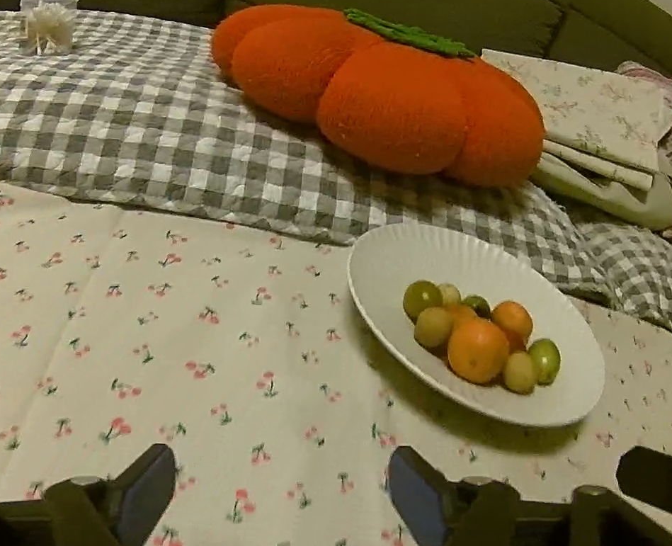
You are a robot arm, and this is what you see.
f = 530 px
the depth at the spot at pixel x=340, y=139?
Approximately 0.437 meters.

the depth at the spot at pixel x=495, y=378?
Approximately 0.360 meters.

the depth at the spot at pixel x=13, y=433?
Approximately 0.224 meters.

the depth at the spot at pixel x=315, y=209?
Approximately 0.440 meters.

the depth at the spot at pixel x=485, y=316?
Approximately 0.395 meters.

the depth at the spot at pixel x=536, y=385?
Approximately 0.356 meters.

